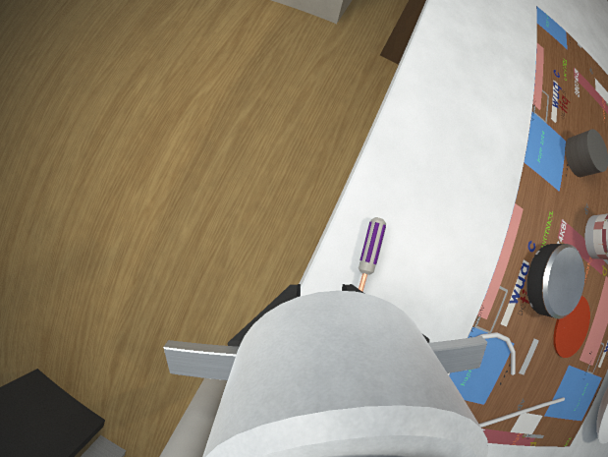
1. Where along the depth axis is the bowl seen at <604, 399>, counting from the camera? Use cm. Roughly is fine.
26 centimetres or so.
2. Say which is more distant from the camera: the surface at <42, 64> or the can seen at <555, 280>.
The surface at <42, 64> is further away.
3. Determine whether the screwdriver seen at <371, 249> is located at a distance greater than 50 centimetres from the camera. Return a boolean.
False
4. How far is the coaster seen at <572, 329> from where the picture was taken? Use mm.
Depth: 278 millimetres.
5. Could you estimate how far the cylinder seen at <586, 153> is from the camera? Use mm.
Roughly 255 millimetres.
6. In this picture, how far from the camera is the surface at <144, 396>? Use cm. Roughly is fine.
Depth: 104 centimetres.
